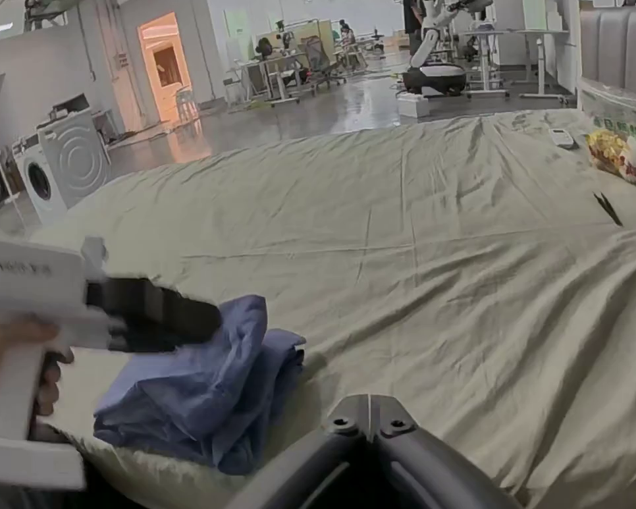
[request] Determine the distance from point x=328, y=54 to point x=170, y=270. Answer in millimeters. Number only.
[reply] 6609
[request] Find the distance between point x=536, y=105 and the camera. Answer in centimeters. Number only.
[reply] 292.9
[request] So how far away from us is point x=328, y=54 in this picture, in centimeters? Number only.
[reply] 615.3
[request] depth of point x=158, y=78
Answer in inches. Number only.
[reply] 274.0
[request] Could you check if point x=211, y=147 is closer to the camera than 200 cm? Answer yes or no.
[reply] No
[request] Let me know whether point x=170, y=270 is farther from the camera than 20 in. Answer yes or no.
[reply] Yes
